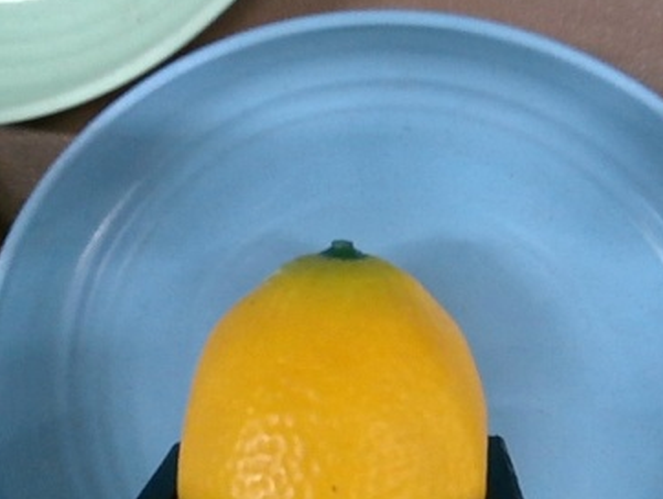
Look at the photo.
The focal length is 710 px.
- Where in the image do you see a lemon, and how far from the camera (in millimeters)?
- 336,450, 116 mm
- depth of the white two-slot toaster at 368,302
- I can't find the white two-slot toaster in this picture.
